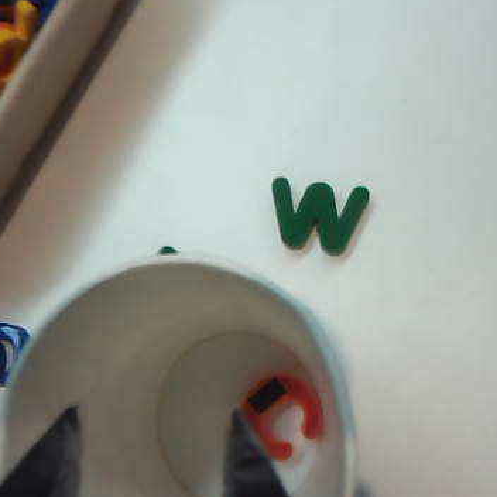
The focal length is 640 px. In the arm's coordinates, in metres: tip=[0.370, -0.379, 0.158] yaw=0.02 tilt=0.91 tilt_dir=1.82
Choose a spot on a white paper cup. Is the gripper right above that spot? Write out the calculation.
White paper cup: at (161, 348)
Going straight down, the gripper lands at: (281, 434)
Offset right in the image ≈ -0.032 m
Offset up in the image ≈ 0.023 m
Image right, in the arm's axes = (cos(yaw), sin(yaw)) = (cos(0.02), sin(0.02)) = (1.000, 0.020)
Image up, in the arm's axes = (-sin(yaw), cos(yaw)) = (-0.020, 1.000)
Move = offset right × image right + offset up × image up = -0.032 × (1.000, 0.020) + 0.023 × (-0.020, 1.000) = (-0.032, 0.022) m
New position = tip + move = (0.370, -0.379) + (-0.032, 0.022) = (0.338, -0.357) m
Length of the move = √((-0.032)² + 0.022²) = 0.039 m
Lined up (within 0.02 m)? 0.039 ≥ 0.02, so no
